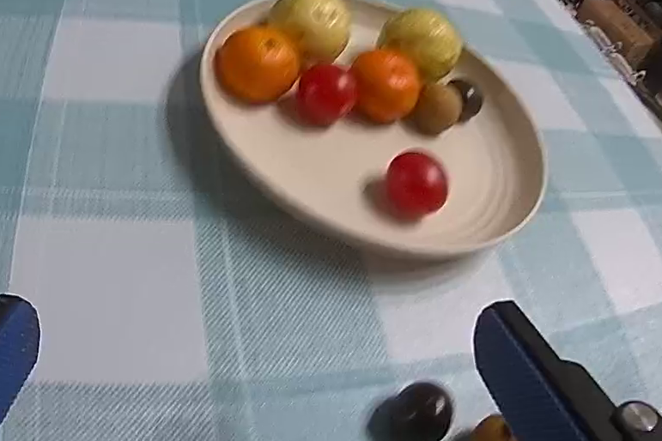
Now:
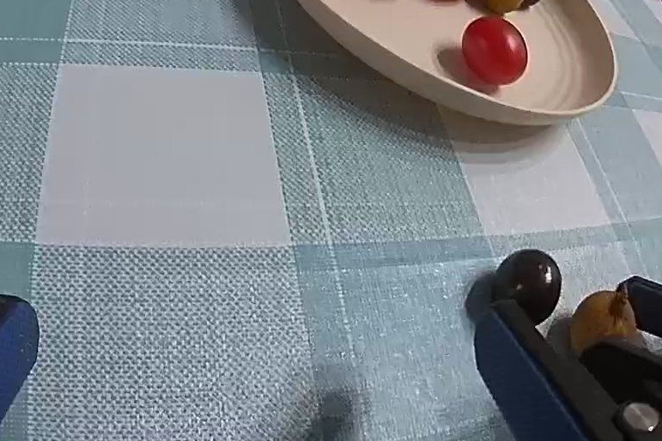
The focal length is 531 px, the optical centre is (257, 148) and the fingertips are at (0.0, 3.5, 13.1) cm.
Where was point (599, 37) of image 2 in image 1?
[533, 149]
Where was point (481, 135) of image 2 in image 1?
[399, 266]
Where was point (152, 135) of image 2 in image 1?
[96, 285]
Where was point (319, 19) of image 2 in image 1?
[245, 170]
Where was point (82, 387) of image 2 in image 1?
out of view
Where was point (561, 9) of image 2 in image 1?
[500, 118]
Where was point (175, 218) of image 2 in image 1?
[114, 359]
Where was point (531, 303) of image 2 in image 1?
[424, 428]
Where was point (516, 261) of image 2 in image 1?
[411, 393]
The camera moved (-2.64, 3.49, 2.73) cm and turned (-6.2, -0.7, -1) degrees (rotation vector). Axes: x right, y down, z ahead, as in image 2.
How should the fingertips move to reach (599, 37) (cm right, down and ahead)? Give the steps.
Match in image 1: (533, 149)
Lens distortion: too large to triangulate
Estimated depth ≈ 24.4 cm
Right of the camera ≈ 18.9 cm
Down from the camera ≈ -6.1 cm
Offset = (right, down, depth) - fingertips = (18.9, -6.1, 24.4) - (0.0, 3.5, 13.1) = (18.9, -9.6, 11.3) cm
If I closed now, would that point be between the fingertips? no
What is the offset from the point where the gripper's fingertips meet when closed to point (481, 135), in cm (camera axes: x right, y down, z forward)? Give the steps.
Match in image 1: (399, 266)
Lens distortion: too large to triangulate
Estimated depth ≈ 20.7 cm
Right of the camera ≈ 9.3 cm
Down from the camera ≈ -0.5 cm
Offset = (right, down, depth) - fingertips = (9.3, -0.5, 20.7) - (0.0, 3.5, 13.1) = (9.3, -4.0, 7.6) cm
If I closed now, would that point be between the fingertips? no
